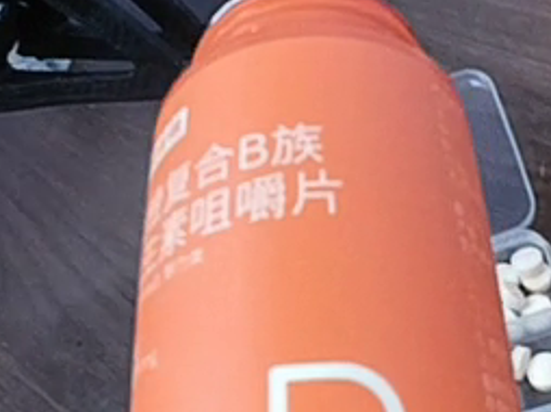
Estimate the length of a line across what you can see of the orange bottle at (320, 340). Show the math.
Real span ≈ 4.5 cm
Endpoints: (136, 345), (505, 335)
Span in the image = √((505 - 136)² + (345 - 335)²) = 369 px
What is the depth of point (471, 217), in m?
0.096
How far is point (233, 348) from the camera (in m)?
0.077
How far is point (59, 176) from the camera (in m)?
0.397
